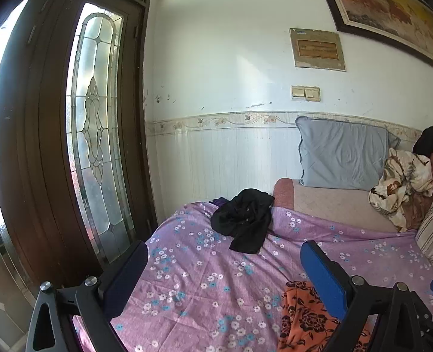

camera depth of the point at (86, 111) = 30in.
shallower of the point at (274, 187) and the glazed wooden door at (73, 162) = The glazed wooden door at (73, 162).
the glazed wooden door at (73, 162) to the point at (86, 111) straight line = 11in.
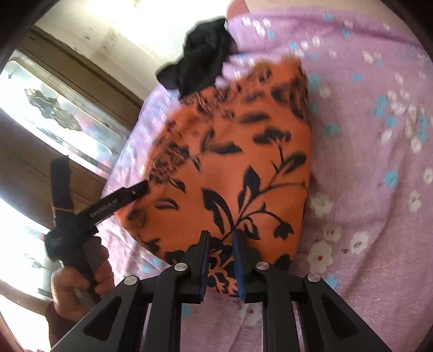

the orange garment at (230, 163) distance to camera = 6in.
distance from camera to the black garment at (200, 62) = 15in.
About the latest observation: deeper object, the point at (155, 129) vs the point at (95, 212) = The point at (155, 129).
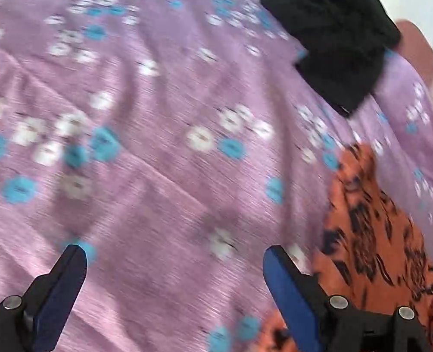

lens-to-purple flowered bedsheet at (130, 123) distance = 8in.
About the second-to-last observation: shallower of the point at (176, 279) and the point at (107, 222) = The point at (176, 279).
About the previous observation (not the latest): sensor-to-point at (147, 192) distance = 8in.
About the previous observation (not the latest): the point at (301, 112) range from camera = 5in.
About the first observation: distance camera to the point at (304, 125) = 35in.
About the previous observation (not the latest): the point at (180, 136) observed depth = 9in.
